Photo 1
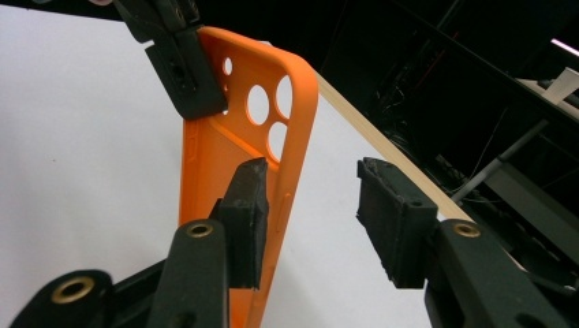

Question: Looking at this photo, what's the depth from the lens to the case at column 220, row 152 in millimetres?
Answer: 153 millimeters

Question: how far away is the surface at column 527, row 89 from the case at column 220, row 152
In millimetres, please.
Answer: 1048 millimeters

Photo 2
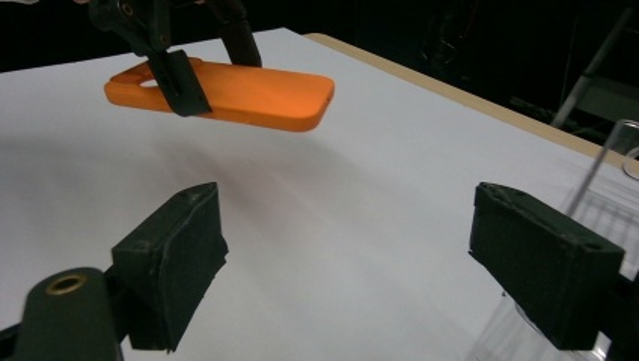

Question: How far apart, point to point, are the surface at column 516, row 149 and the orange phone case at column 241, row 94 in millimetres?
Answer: 314 millimeters

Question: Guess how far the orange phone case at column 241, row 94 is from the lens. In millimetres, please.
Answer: 215 millimeters

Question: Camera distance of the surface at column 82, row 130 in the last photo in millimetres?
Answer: 336 millimeters

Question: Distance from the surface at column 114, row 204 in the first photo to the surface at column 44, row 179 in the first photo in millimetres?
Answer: 52 millimeters

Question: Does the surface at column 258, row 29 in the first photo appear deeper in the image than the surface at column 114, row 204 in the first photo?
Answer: yes

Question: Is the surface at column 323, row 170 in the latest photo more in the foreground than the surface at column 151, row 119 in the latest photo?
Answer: yes

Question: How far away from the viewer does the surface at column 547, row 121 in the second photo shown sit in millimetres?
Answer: 1688 millimeters

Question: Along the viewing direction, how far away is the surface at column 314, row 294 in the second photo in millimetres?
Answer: 214 millimeters

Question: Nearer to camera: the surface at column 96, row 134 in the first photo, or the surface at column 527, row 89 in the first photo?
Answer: the surface at column 96, row 134 in the first photo

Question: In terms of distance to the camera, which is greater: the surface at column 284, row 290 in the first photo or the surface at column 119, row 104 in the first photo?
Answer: the surface at column 119, row 104 in the first photo

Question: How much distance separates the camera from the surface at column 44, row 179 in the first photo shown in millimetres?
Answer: 220 millimeters

